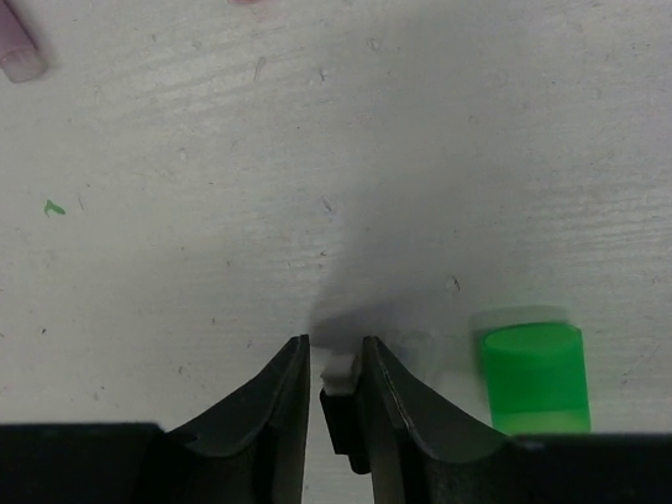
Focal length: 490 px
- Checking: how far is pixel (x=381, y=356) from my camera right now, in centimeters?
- It's 12.4 cm away.
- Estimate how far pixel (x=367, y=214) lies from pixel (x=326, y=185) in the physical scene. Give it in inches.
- The distance is about 0.5 in.
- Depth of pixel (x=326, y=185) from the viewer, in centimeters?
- Roughly 13.5 cm.
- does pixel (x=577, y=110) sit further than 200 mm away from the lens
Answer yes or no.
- No.
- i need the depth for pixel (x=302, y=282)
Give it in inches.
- Pixel (x=302, y=282) sits about 5.8 in away.
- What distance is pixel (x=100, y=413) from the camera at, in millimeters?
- Estimated at 191 mm.
